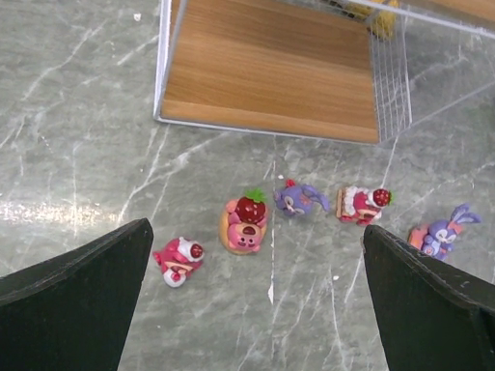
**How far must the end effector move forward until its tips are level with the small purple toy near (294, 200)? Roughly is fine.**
17 centimeters

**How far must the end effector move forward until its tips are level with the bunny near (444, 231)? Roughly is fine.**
19 centimeters

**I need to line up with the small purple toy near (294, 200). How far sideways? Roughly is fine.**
3 centimeters right

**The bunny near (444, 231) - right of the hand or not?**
yes

